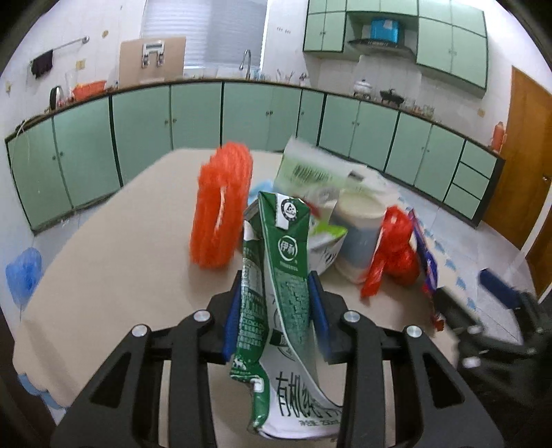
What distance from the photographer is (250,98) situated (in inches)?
62.50

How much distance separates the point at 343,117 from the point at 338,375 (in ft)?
8.234

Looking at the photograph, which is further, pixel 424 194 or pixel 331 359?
pixel 424 194

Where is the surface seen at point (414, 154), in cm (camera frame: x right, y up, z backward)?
(134.1, 71.0, -168.0)

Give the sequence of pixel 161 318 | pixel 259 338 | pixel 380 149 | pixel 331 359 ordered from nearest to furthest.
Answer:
pixel 331 359, pixel 259 338, pixel 161 318, pixel 380 149

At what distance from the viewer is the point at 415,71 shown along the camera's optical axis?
5.195 feet

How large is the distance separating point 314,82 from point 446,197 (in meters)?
2.367

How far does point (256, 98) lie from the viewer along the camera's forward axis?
1.619m

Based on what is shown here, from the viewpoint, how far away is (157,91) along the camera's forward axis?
1.060 metres

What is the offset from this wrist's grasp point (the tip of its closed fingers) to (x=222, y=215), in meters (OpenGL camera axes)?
(-0.042, 0.043, -0.028)

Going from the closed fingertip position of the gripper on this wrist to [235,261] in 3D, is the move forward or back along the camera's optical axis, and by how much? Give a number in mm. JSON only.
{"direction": "forward", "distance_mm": 92}

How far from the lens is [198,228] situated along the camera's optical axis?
6.60 inches

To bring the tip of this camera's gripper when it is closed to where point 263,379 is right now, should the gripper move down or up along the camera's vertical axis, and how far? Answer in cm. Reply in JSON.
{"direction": "down", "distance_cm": 2.8}

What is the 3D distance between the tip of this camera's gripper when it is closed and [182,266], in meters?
0.128

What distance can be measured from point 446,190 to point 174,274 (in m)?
2.223

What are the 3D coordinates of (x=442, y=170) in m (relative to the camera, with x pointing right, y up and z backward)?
(1.557, 0.532, -1.513)

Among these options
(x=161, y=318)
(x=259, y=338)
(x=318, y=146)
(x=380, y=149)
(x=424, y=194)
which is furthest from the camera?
(x=318, y=146)

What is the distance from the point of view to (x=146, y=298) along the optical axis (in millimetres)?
165

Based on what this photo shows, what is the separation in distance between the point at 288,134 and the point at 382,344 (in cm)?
229.5

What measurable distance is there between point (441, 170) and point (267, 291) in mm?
2183

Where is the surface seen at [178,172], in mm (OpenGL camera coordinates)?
(-208, 112, -399)

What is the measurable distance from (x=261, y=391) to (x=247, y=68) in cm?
249.4

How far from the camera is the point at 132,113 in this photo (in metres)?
1.021

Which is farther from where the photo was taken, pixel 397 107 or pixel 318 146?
pixel 318 146

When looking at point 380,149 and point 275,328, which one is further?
point 380,149

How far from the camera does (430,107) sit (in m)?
1.420

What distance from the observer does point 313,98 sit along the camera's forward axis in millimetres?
2071
